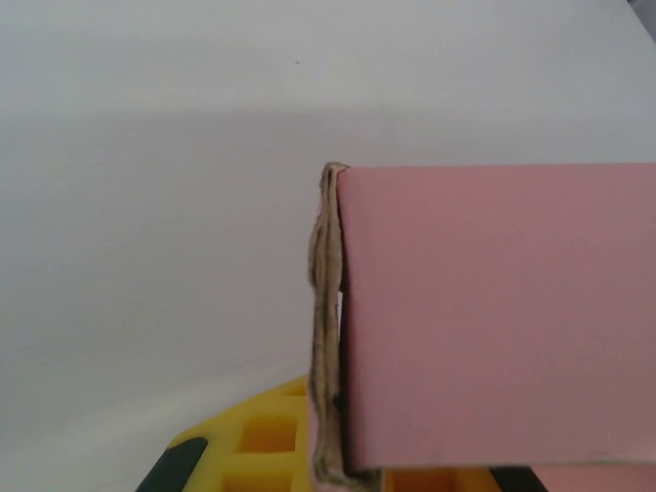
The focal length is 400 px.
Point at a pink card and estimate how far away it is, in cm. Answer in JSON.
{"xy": [499, 328], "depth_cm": 5.9}
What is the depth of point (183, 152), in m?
0.22
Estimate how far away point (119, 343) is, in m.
0.17
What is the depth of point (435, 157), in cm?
29.9
